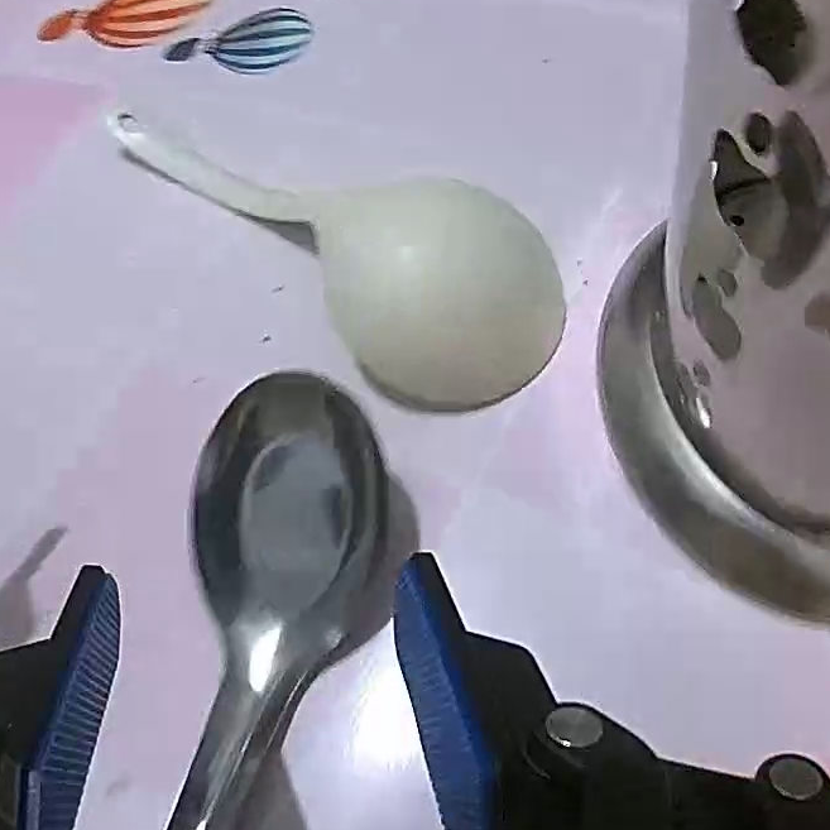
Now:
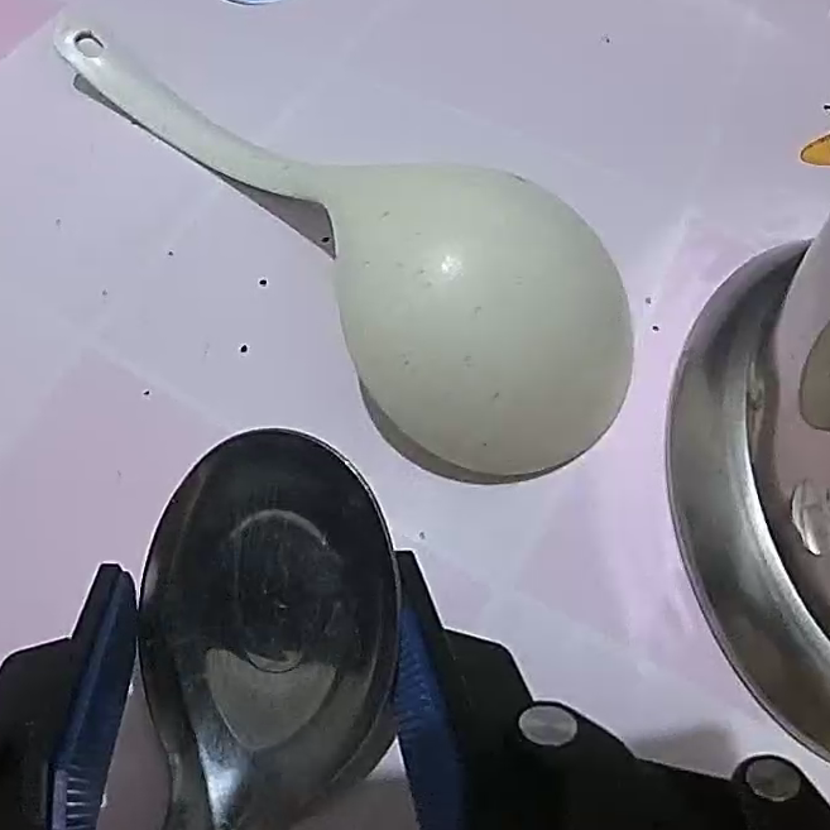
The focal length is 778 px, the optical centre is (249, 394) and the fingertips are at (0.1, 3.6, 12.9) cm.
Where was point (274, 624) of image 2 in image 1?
[292, 518]
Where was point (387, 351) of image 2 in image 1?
[368, 325]
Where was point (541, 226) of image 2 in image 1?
[483, 216]
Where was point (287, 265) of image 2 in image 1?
[289, 273]
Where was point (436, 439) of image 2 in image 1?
[412, 384]
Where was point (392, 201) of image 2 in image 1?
[364, 211]
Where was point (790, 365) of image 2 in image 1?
[672, 285]
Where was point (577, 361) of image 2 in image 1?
[519, 314]
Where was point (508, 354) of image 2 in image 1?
[464, 315]
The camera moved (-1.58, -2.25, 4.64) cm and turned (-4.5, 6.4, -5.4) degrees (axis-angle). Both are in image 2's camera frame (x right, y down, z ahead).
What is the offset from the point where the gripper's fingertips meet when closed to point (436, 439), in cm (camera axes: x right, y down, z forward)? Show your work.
Match in image 1: (412, 384)
Lens distortion: small
Without the rotation = (412, 384) rotated by (4.5, -6.4, 5.4) degrees = (327, 335)
Disparity in x = 327 - 436 = -109 px
Pixels from centre = 327 - 249 = 78 px
Depth = (focal length * move right - pixels from centre * move ahead) / disparity = (778 * (-1.58) - 78 * 4.64) / (-109) = (-1229.24 - 361.92) / (-109) = -1591.16 / (-109) = 14.6 cm
Right of the camera = (x - centre x) * depth / focal length = (436 - 249) * 14.6 / 778 = 3.5 cm
Down from the camera = (y - centre y) * depth / focal length = (439 - 394) * 14.6 / 778 = 0.8 cm
Offset = (right, down, depth) - fingertips = (3.5, 0.8, 14.6) - (0.1, 3.6, 12.9) = (3.4, -2.8, 1.7) cm
Between the fingers? no
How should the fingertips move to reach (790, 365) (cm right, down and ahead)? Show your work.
Match in image 1: (672, 285)
Lens distortion: too large to triangulate
Depth: about 11.6 cm
Right of the camera: about 9.8 cm
Down from the camera: about -0.5 cm
Offset = (right, down, depth) - fingertips = (9.8, -0.5, 11.6) - (0.1, 3.6, 12.9) = (9.7, -4.1, -1.3) cm
Between the fingers? no
